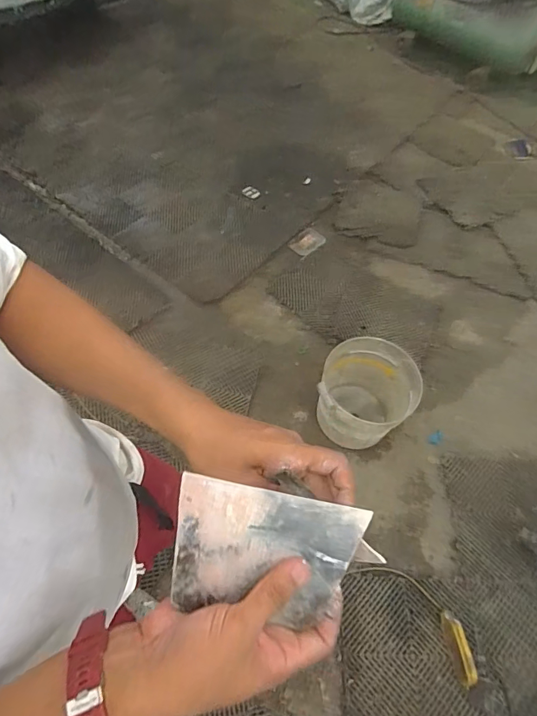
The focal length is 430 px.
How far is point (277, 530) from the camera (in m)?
0.31
